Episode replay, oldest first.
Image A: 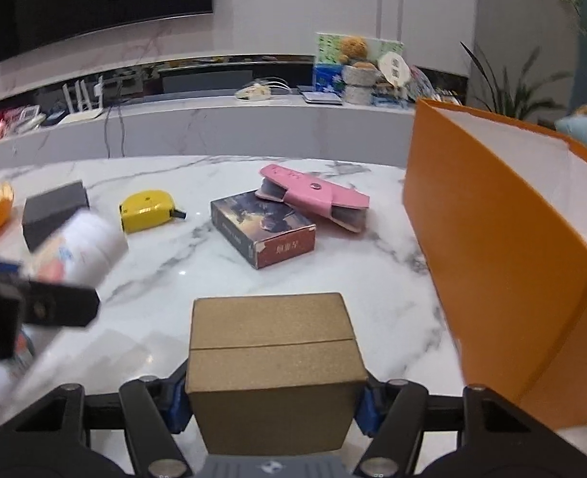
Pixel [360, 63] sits 1302 millimeters from the camera.
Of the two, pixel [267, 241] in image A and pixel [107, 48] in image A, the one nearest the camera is pixel [267, 241] in image A.
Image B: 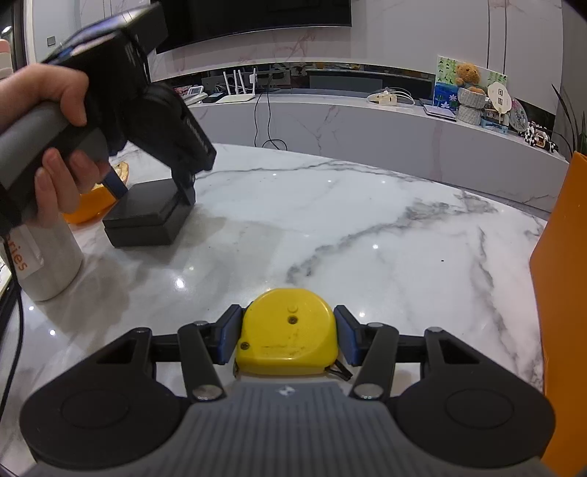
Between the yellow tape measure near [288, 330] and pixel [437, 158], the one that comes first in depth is the yellow tape measure near [288, 330].
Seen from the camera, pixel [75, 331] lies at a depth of 155 millimeters.
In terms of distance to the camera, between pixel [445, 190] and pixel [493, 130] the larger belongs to pixel [493, 130].
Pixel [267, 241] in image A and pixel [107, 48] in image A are 1505 millimeters apart.
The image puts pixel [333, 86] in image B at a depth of 1217 millimeters.
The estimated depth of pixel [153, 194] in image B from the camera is 234 millimeters.
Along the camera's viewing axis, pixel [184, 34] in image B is 1100 millimeters out.
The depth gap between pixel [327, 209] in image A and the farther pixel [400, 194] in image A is 104 millimeters.
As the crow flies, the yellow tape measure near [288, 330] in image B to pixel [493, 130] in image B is 1287 millimeters.
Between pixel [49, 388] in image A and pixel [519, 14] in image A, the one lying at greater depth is pixel [519, 14] in image A.
